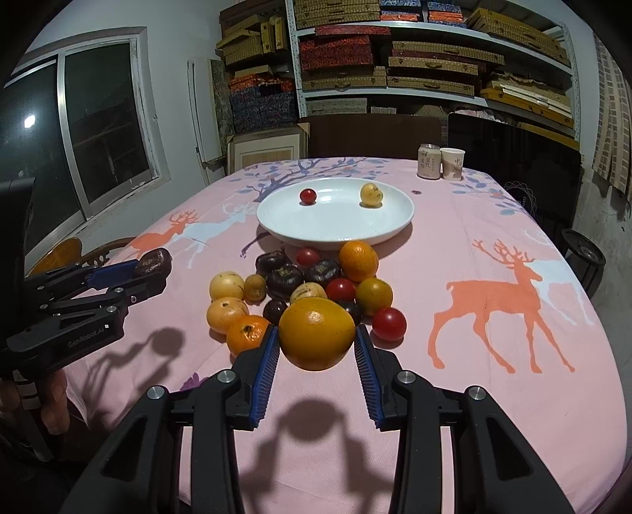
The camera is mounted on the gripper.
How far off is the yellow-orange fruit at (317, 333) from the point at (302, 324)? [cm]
0.8 centimetres
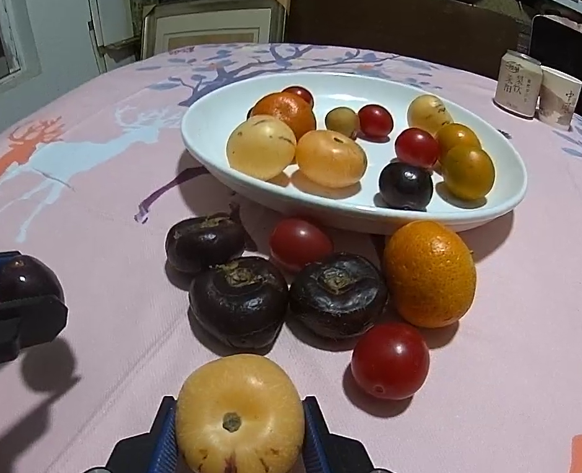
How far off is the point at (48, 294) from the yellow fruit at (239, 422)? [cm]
8.4 centimetres
